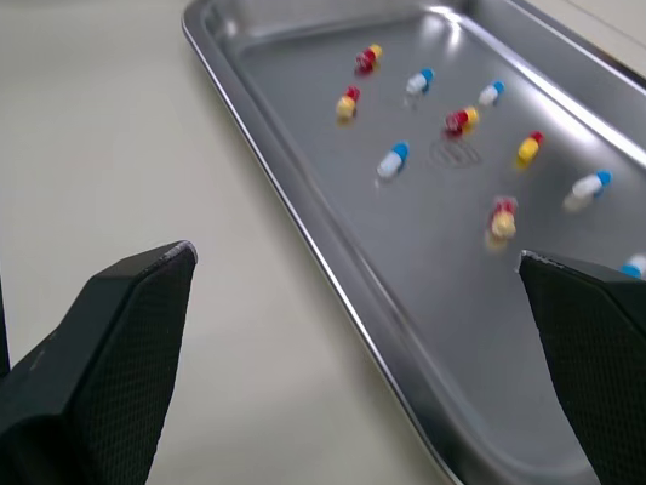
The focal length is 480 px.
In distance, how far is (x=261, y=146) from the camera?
0.196 metres

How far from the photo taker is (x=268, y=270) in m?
0.183

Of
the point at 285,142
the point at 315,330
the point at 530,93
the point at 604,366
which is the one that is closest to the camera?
the point at 604,366

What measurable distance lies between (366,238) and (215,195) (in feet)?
0.221

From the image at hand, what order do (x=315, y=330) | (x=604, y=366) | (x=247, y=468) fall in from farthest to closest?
(x=315, y=330), (x=247, y=468), (x=604, y=366)

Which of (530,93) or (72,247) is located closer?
(72,247)

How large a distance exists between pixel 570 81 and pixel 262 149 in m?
0.201

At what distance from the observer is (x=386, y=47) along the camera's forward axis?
29.7 cm

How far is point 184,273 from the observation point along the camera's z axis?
0.090 meters

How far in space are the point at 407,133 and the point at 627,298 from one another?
0.187 metres

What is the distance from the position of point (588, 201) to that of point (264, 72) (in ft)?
0.600

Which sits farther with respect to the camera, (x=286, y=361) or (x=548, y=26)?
(x=548, y=26)

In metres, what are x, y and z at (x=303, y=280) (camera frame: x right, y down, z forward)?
(-0.007, 0.015, 0.182)

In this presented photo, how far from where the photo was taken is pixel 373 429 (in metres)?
0.151

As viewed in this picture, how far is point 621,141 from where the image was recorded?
258mm

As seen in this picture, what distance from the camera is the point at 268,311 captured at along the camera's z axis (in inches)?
6.80

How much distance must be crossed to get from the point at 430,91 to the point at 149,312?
0.786 ft

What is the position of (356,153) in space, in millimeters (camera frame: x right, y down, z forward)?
(17, -44, 232)

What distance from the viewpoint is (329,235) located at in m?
0.171

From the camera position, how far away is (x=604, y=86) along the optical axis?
0.264 metres

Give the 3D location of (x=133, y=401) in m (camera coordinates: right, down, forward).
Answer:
(-0.027, 0.023, 0.068)

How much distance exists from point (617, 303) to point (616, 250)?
0.168 metres

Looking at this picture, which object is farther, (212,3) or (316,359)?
(212,3)
